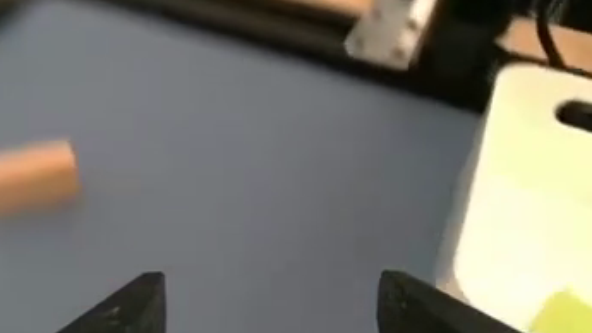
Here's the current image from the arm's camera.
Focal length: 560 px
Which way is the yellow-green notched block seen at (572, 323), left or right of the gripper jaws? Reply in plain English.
The yellow-green notched block seen at (572, 323) is positioned to the gripper's right.

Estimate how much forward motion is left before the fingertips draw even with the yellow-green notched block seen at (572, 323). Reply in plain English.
The approach depth from the fingertips to the yellow-green notched block seen at (572, 323) is about 9.5 cm.

